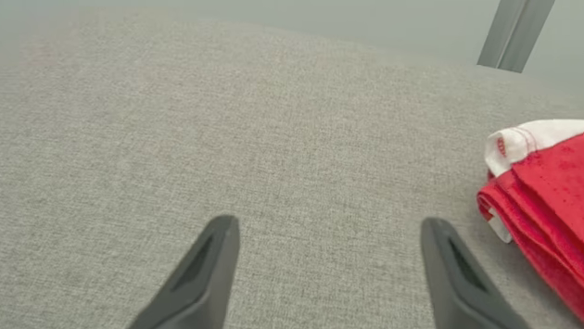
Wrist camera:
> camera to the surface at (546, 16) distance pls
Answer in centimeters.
~67.4 centimetres.
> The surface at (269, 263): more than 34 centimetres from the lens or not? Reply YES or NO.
NO.
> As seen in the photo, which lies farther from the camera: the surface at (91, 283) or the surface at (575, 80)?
The surface at (575, 80).
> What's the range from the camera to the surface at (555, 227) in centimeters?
~19.2 centimetres.
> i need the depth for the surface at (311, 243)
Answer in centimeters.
~21.4 centimetres.
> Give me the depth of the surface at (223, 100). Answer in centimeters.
~31.1 centimetres.
